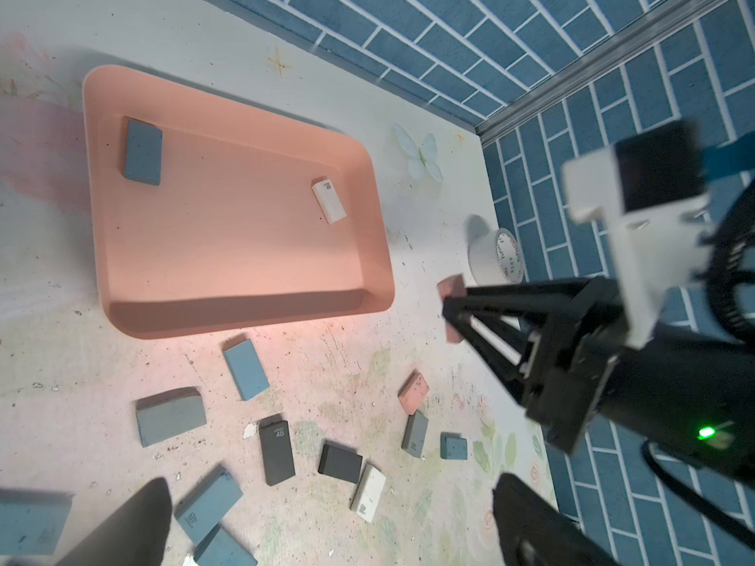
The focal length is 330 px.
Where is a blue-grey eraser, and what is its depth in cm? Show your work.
Location: (204, 508)
Edge pixels: (193, 491), (221, 517)
Size in pixels = √((221 - 193)² + (517 - 491)²) = 38 px
Actual size ≈ 2.9 cm
Distance from the camera = focal length × actual size / size in pixels = 330 × 2.9 / 38 = 25.2 cm
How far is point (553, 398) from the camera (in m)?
0.166
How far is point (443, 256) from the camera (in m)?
0.509
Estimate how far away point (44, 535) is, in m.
0.195
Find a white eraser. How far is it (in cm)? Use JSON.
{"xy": [328, 200], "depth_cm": 37.4}
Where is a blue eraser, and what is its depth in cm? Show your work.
Location: (145, 137)
Edge pixels: (141, 182), (145, 123)
Size in pixels = √((145 - 141)² + (182 - 123)²) = 59 px
Actual size ≈ 4.9 cm
Distance from the camera = focal length × actual size / size in pixels = 330 × 4.9 / 59 = 27.4 cm
